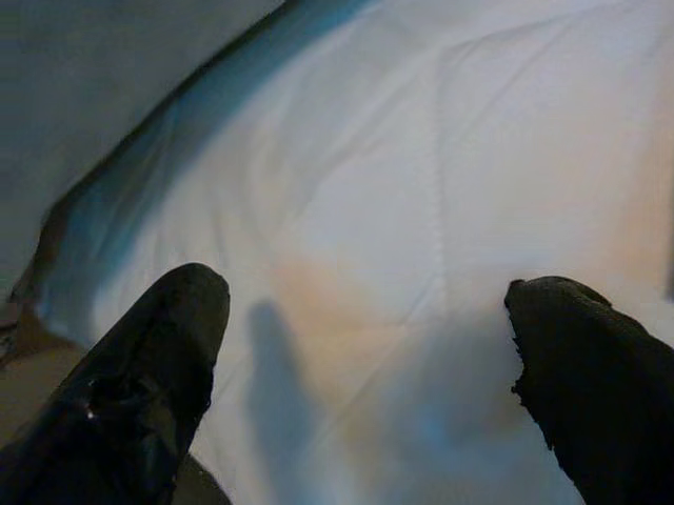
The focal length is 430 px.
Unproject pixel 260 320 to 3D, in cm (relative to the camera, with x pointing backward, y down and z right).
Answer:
(-14.3, 2.3, -2.5)

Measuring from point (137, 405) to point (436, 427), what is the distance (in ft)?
0.25

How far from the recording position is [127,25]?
125 mm

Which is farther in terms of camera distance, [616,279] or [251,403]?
[251,403]

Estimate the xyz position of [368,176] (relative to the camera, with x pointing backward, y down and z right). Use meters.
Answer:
(-0.140, -0.024, 0.011)

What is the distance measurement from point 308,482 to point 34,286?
16.8 cm

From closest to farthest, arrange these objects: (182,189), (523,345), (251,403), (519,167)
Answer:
(523,345)
(519,167)
(251,403)
(182,189)

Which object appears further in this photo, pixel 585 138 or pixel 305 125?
pixel 305 125

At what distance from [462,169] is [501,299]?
0.133 feet

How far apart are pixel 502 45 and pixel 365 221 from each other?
0.07 metres

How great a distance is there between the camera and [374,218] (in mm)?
134

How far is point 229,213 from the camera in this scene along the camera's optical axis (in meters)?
0.16

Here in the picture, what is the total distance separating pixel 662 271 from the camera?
3.87 inches

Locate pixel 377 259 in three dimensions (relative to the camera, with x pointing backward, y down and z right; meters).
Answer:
(-0.130, 0.003, 0.013)

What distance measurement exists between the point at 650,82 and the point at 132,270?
0.19 meters

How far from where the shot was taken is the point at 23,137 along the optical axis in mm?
132

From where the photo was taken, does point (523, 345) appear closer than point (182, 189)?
Yes

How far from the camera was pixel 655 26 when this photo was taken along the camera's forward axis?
119mm

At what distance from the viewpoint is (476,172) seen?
0.410 feet

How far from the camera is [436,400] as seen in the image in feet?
0.36

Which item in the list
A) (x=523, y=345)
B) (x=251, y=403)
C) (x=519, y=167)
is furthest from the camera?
(x=251, y=403)

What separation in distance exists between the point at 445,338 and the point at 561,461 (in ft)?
0.13

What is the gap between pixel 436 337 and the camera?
115 millimetres
